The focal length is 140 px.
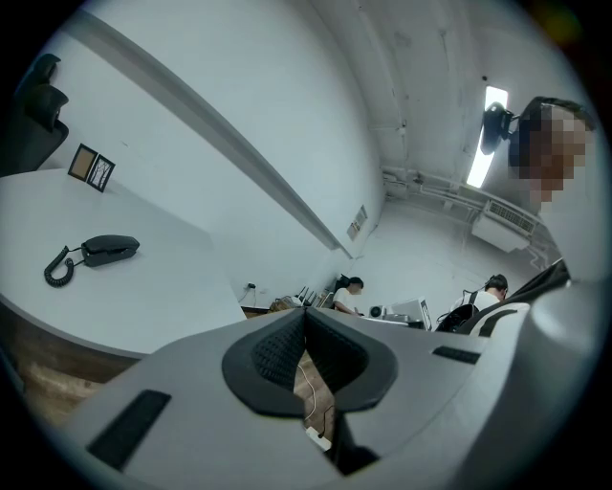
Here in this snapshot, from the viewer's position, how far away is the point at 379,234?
2612 millimetres

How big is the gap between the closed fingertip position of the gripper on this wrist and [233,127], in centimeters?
104.5

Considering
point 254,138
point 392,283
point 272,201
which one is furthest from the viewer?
point 392,283

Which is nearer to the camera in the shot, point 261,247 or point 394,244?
point 261,247

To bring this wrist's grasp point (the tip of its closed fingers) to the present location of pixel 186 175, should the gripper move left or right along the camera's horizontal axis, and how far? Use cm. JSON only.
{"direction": "left", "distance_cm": 77.4}

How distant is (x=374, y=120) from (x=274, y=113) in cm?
144.5

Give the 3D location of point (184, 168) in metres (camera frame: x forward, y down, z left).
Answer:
(0.693, -0.467, 0.773)

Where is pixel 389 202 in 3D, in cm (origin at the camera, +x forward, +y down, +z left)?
(275.1, -84.9, -177.7)

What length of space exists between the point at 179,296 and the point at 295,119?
1.263 metres

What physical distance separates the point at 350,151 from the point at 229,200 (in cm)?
137.3

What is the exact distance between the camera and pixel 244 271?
51.75 inches

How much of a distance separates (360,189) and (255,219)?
150.5 cm

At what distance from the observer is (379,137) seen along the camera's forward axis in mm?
1644

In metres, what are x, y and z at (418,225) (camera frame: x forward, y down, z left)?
(2.250, -0.313, -2.068)

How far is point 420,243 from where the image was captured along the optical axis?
2.120 meters

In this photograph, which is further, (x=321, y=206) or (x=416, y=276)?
(x=416, y=276)

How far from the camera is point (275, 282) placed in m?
1.675

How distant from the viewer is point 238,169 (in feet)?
3.063

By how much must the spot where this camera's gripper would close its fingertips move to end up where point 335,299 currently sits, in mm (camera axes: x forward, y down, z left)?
(1896, 779, -420)

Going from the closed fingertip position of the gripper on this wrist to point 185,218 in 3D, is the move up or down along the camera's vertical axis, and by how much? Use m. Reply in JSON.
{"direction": "up", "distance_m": 0.217}

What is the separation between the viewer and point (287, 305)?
172.8 cm

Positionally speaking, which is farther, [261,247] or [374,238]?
[374,238]

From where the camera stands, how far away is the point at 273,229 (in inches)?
53.32

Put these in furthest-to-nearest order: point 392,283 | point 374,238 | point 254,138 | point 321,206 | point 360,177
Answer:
1. point 374,238
2. point 392,283
3. point 360,177
4. point 321,206
5. point 254,138

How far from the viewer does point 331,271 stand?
2.405 metres

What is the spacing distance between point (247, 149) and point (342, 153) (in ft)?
3.247

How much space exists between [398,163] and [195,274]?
2679 millimetres
